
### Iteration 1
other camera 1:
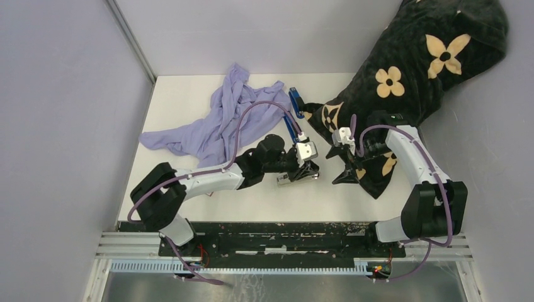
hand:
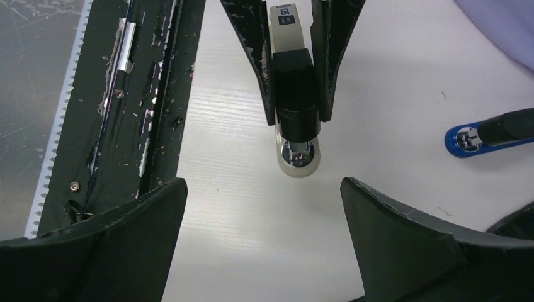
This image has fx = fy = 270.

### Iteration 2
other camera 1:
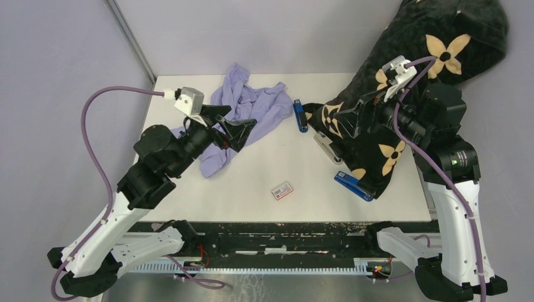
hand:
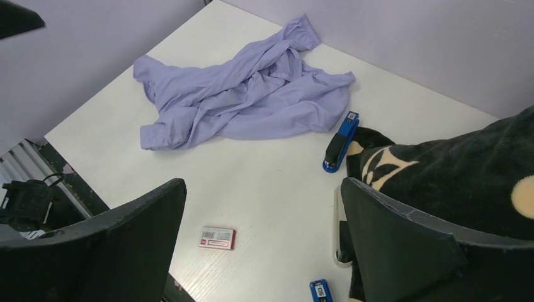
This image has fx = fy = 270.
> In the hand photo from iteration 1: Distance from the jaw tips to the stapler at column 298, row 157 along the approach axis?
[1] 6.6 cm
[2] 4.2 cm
[2]
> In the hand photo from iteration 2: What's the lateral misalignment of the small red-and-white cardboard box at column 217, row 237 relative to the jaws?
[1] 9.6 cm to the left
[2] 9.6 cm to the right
[1]
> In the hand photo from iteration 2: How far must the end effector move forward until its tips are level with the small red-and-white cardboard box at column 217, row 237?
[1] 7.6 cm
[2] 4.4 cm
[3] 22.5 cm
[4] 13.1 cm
[4]
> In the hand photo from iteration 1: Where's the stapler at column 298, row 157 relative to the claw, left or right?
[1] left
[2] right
[2]
